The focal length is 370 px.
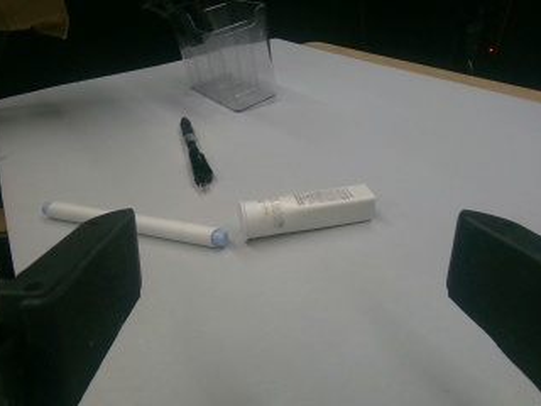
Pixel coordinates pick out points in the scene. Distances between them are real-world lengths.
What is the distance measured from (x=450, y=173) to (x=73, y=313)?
301 mm

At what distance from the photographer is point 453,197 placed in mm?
274

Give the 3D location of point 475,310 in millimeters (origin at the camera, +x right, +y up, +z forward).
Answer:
(49, -26, 90)

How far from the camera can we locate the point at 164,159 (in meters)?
0.337

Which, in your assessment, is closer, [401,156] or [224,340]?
[224,340]

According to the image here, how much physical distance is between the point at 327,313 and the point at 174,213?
135mm

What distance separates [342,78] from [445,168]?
249mm

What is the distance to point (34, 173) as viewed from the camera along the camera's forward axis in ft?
1.061

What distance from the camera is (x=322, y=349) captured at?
176mm

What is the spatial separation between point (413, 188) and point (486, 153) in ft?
0.299

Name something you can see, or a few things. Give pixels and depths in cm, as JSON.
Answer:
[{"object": "white marker", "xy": [171, 230], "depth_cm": 23.8}, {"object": "white tube", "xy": [308, 210], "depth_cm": 23.5}, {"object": "black pen", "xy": [195, 153], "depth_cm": 32.4}, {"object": "holder", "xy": [229, 60], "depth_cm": 40.5}]

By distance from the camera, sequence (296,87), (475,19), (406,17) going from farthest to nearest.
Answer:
(475,19), (406,17), (296,87)

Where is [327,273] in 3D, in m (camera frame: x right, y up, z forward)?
(0.033, -0.041, 0.217)

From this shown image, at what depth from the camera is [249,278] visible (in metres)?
0.214

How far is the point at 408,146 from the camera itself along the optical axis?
340 mm

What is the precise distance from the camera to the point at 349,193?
245mm

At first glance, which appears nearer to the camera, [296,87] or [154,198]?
[154,198]

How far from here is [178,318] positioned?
191mm
